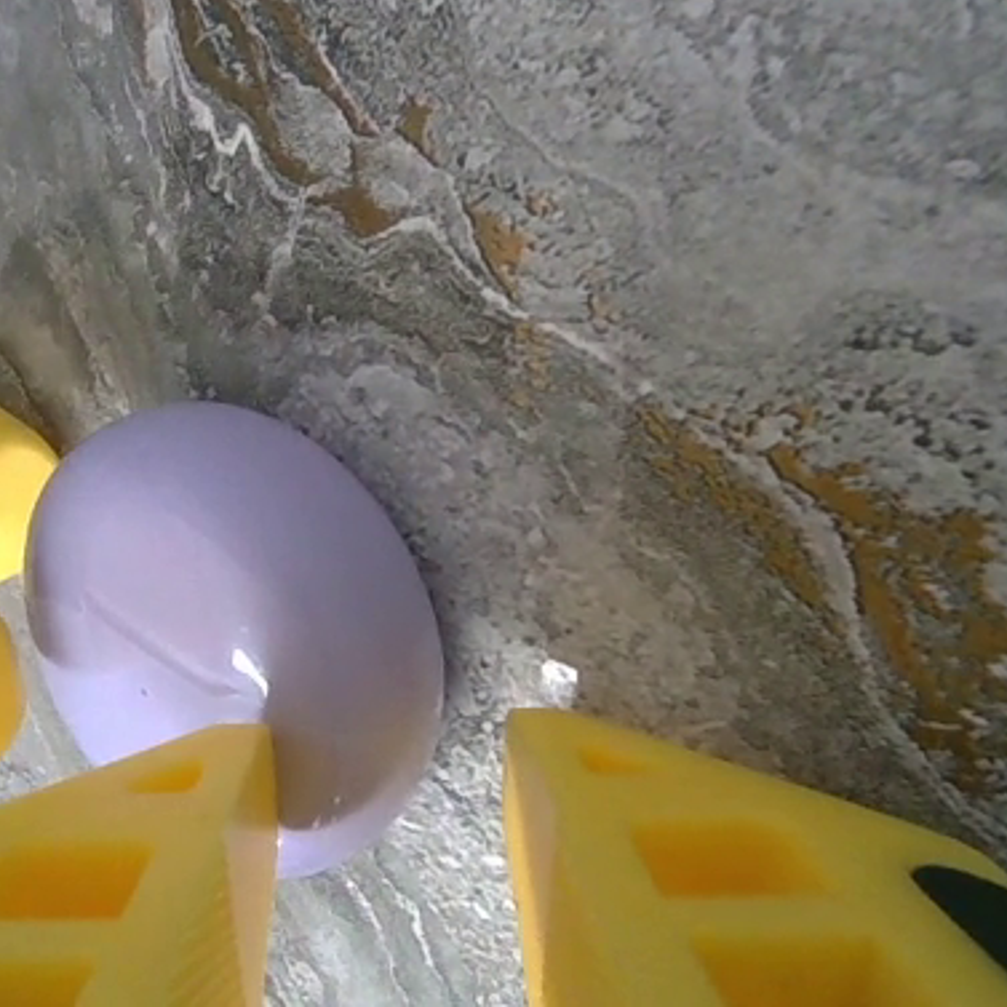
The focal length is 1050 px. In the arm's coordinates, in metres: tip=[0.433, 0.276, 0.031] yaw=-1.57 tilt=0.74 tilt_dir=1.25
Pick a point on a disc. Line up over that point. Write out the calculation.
Disc: at (228, 621)
Going straight down, the gripper lands at: (396, 756)
Gap right in the picture ≈ -0.014 m
Gap up in the picture ≈ 0.012 m
Picture right, in the arm's axes = (cos(yaw), sin(yaw)) = (cos(-1.57), sin(-1.57)) = (0.001, -1.000)
Picture up, in the arm's axes = (-sin(yaw), cos(yaw)) = (1.000, 0.001)
Move = gap right * picture right + gap up * picture up = -0.014 * (0.001, -1.000) + 0.012 * (1.000, 0.001) = (0.012, 0.014) m
Target = tip + move = (0.433, 0.276) + (0.012, 0.014) = (0.445, 0.290) m
Length of the move = sqrt(0.012^2 + 0.014^2) = 0.018 m
Lined up before the move (within 0.02 m)? 0.018 < 0.02, so yes
